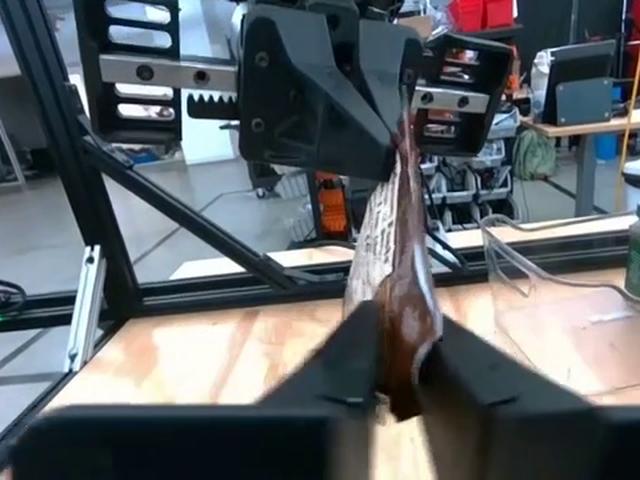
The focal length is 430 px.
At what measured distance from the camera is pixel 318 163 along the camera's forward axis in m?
0.157

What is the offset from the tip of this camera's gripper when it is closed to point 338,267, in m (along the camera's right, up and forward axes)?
(0.007, -0.018, 0.474)

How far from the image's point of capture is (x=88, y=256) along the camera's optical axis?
0.548 metres

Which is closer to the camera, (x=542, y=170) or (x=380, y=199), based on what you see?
(x=380, y=199)

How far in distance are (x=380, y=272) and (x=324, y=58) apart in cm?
9.1

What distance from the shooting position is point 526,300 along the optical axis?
1.510ft

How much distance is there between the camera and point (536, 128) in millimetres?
1921

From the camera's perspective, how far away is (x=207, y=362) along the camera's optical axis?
0.461 meters

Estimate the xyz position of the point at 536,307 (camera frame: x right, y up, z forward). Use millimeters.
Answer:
(232, -72, 444)

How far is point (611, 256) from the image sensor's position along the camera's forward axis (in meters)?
0.493

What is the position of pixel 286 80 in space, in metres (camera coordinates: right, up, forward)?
(-0.013, 0.061, 0.167)

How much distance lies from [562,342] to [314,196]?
2.331 metres

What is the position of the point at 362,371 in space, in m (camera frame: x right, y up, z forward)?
(0.007, -0.021, 0.068)

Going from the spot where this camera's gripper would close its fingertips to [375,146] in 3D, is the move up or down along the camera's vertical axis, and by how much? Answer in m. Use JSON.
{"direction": "up", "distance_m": 0.047}

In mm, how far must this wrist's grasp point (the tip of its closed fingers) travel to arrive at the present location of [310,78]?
88

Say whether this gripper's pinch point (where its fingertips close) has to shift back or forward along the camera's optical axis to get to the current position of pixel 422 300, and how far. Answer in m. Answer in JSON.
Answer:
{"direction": "back", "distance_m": 0.020}

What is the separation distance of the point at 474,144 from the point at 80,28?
0.594 ft

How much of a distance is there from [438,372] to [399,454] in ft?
0.871

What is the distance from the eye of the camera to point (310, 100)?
16.1cm

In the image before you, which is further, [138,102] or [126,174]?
[126,174]

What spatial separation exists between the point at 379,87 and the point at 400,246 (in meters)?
0.076

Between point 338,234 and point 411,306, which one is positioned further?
point 338,234

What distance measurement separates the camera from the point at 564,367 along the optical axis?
35.4 cm

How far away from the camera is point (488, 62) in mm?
204

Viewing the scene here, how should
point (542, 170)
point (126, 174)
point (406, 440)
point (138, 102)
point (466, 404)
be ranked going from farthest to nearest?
point (542, 170)
point (126, 174)
point (406, 440)
point (138, 102)
point (466, 404)

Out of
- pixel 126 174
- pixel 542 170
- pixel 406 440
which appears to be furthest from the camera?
pixel 542 170

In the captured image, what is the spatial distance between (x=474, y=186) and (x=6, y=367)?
242.5cm
